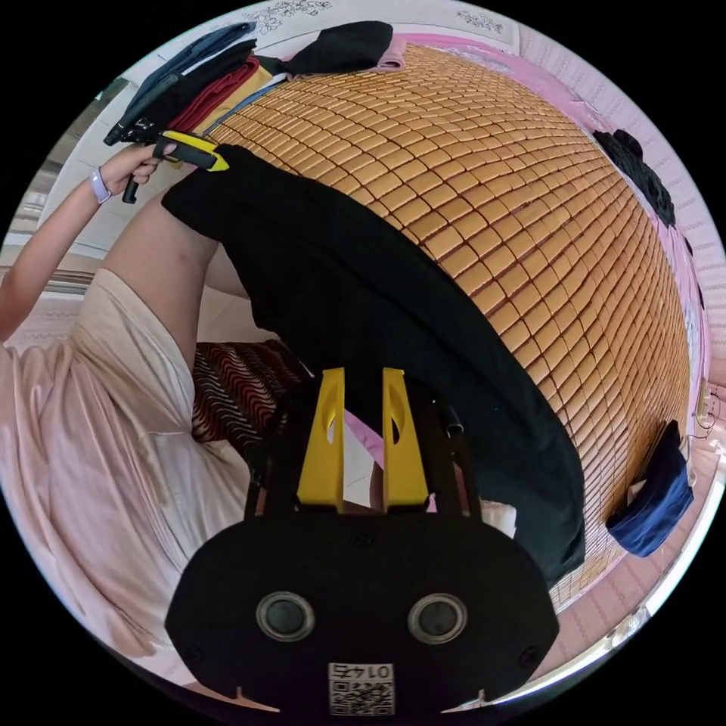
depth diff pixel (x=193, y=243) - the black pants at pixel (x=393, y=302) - 5 cm.
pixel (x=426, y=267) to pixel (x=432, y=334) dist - 6 cm.
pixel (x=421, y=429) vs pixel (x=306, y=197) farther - Pixel (x=306, y=197).
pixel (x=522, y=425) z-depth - 17 cm.
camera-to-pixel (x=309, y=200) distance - 18 cm.
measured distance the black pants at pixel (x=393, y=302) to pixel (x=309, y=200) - 15 cm.
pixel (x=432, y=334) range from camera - 18 cm.
